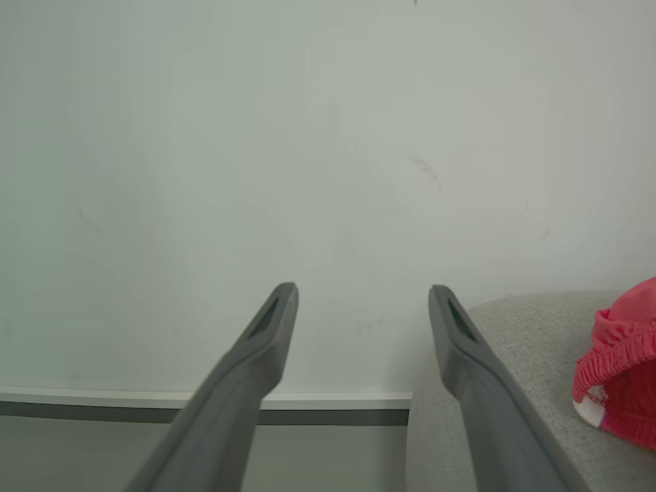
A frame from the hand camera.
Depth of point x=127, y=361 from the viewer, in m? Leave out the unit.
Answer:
0.524
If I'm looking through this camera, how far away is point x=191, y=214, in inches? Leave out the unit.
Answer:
16.1
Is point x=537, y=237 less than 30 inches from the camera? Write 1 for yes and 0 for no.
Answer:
1
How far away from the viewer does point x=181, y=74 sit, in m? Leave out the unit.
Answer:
0.344
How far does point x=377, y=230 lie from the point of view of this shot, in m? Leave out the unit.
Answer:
0.405
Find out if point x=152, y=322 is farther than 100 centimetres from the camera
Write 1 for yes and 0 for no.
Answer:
0
